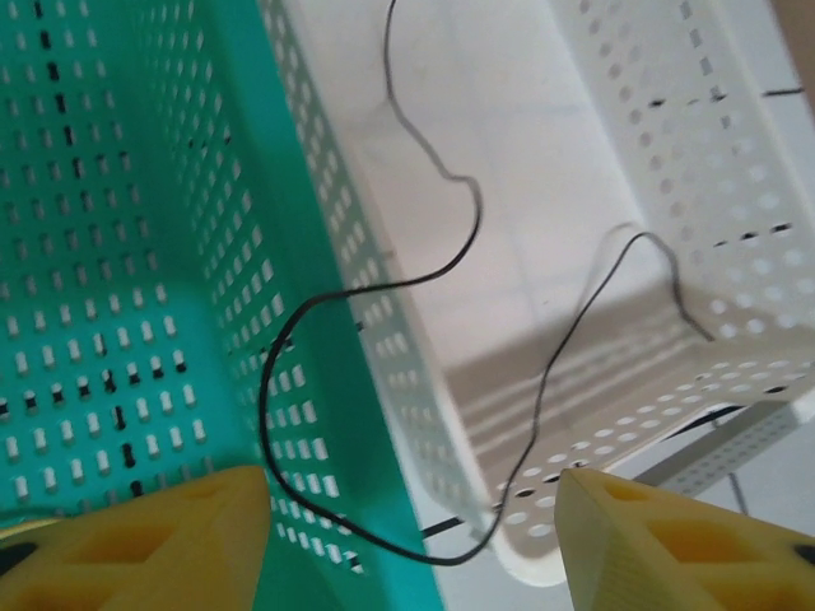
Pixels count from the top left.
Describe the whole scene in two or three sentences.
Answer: A green perforated plastic basket and a white perforated plastic basket sit side by side on a pale surface with dark lines. A thin black cable winds across the white basket and over its edge into the green one. Two yellow gripper fingers show at the bottom of the view.
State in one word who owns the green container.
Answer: Unknown
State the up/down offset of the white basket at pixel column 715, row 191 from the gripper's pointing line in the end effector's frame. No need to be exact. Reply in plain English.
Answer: Jog 9 mm up.
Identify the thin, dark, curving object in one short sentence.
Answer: It looks like a thin black cable or wire.
